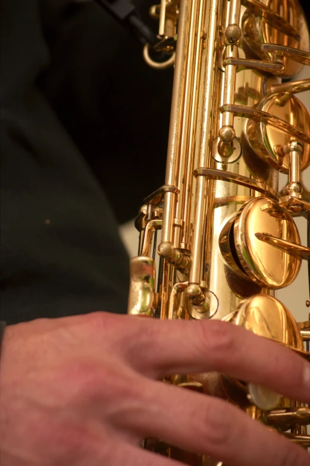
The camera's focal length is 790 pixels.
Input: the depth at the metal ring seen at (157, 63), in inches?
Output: 13.5 in
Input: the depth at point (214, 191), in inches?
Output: 9.9 in
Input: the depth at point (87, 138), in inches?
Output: 17.6 in
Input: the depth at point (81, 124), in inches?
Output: 17.5 in
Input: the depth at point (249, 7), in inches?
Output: 11.1 in
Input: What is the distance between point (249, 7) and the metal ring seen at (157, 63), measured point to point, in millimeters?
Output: 70 mm
